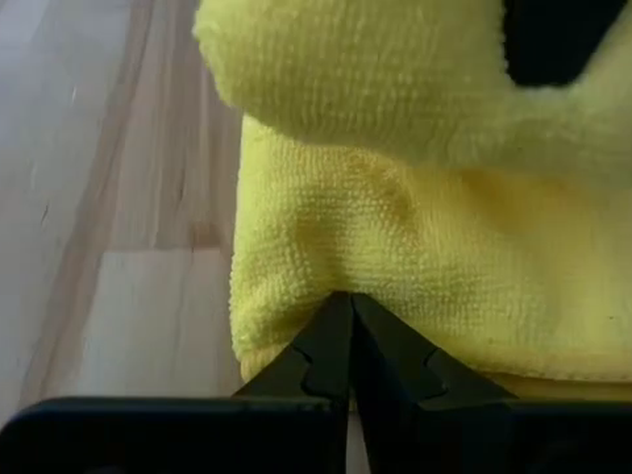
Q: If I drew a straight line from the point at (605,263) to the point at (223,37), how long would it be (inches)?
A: Approx. 4.0 inches.
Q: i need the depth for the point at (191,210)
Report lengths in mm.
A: Approx. 125 millimeters.
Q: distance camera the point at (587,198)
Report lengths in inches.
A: Approx. 4.4 inches.
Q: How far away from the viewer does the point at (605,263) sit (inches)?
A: Approx. 4.1 inches.
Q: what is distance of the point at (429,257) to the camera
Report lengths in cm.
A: Approx. 10.0 centimeters.
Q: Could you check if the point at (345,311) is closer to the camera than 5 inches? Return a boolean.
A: True
